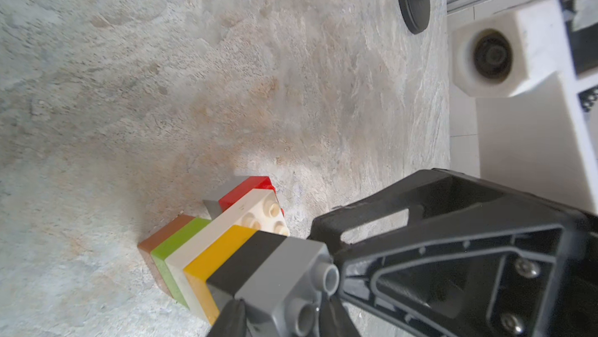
Give the up/down error between the gripper's forward axis and the grey lego brick @ (280, 286), measured in the wrist camera view.

Up: 10 mm

